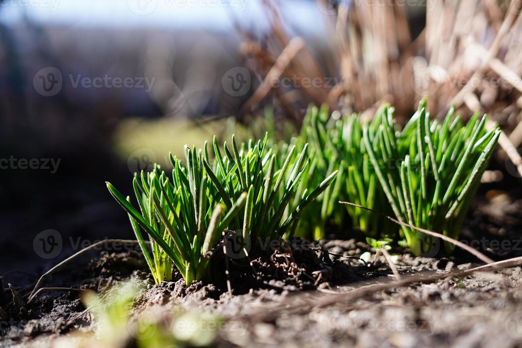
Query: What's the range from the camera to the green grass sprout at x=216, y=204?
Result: About 30.7 cm.
